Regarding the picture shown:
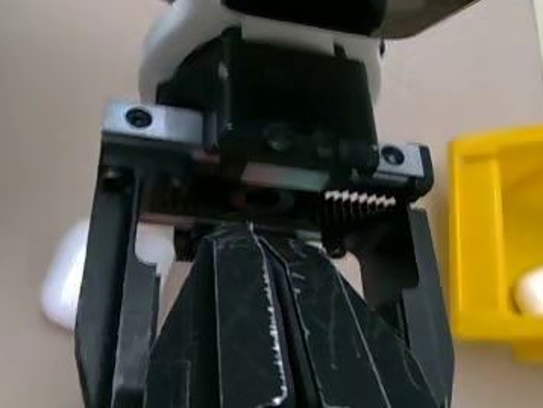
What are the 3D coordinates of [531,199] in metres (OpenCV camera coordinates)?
(0.154, -0.003, 0.373)

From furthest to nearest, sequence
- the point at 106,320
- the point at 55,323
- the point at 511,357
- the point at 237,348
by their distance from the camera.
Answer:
the point at 511,357 → the point at 55,323 → the point at 106,320 → the point at 237,348

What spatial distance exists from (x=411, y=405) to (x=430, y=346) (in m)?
0.067

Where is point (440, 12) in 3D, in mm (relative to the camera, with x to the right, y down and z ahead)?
(30, -34, 110)

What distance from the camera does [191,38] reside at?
135mm

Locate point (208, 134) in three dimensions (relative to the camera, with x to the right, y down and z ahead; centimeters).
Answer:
(-1.3, -1.4, 12.2)

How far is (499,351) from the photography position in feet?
1.094

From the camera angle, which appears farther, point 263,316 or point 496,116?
point 496,116

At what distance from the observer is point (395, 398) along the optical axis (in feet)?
0.204

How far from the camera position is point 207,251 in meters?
0.077

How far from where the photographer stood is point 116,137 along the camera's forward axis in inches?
4.70

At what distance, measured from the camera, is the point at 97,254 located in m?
0.117

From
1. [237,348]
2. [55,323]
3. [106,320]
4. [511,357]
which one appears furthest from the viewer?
[511,357]

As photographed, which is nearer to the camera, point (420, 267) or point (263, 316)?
point (263, 316)

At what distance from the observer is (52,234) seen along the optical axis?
0.271m

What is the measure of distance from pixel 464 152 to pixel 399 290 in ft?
0.717

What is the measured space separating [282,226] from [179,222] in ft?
0.080

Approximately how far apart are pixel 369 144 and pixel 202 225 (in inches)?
1.66

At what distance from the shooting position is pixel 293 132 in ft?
0.400

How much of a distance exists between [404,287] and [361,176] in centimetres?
2.6

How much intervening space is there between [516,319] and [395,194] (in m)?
0.188

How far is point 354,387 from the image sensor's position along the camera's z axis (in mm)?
62

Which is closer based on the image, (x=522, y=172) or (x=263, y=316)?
(x=263, y=316)
